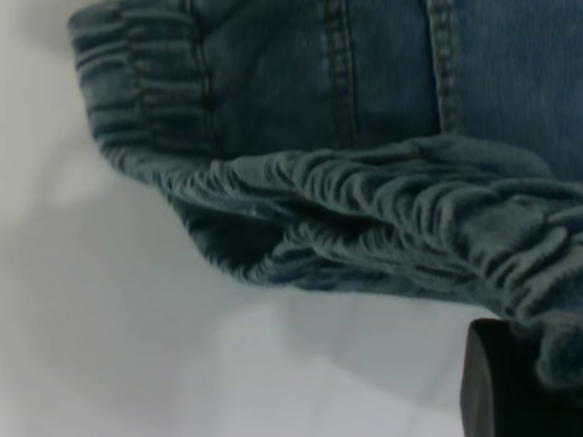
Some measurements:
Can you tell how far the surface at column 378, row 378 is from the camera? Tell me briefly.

Roughly 27.8 centimeters from the viewpoint.

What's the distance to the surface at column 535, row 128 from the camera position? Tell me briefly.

I'd say 22.6 centimeters.

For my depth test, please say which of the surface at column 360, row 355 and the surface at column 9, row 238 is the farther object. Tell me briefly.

The farther one is the surface at column 360, row 355.

